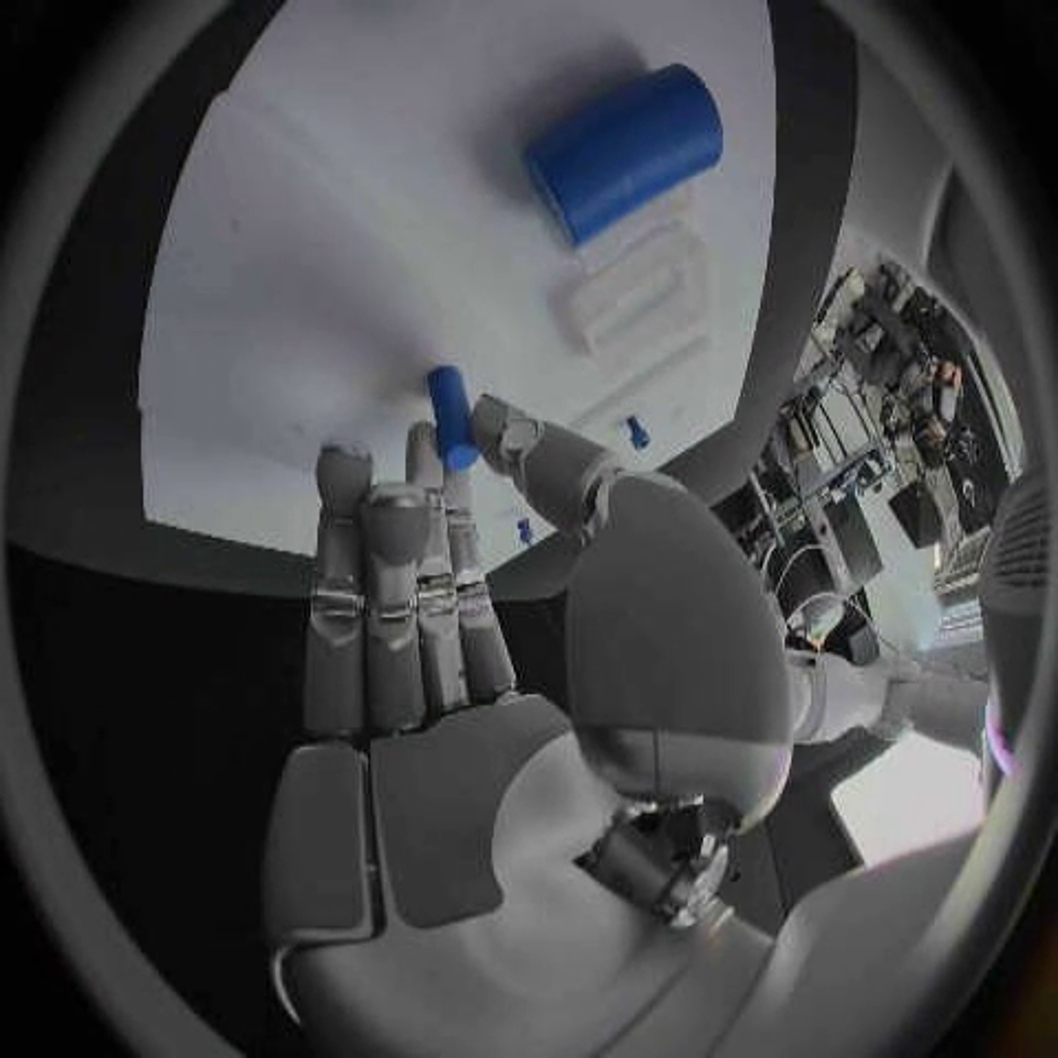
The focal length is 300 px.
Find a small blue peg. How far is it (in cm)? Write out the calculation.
Pixel: (450, 417)
Opposite edges: (442, 366), (461, 468)
Apparent size = √((461 − 442)² + (468 − 366)²) = 104 px
True size ≈ 4.2 cm
Distance from the camera = focal length × true size / apparent size = 300 × 4.2 / 104 = 12.1 cm
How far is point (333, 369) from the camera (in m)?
0.11
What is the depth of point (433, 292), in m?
0.10
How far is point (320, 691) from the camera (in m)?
0.07
